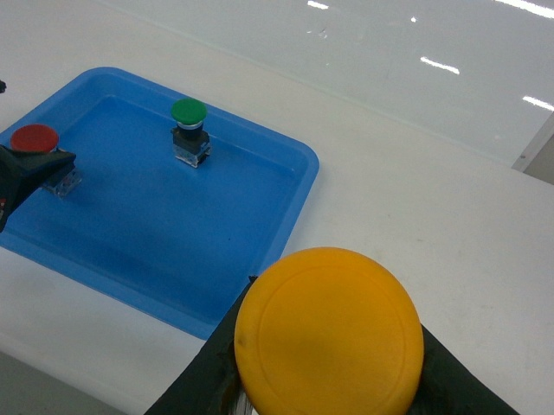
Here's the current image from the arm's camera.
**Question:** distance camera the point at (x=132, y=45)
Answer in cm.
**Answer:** I'd estimate 53.0 cm.

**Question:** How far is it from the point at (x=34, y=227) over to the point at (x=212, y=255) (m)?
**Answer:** approx 0.176 m

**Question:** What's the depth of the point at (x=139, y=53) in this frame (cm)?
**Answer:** About 52.2 cm.

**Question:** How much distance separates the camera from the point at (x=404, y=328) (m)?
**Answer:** I'd estimate 0.066 m.

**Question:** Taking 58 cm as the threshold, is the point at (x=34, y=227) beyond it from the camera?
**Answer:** Nope.

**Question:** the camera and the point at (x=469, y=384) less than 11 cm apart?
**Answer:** Yep.

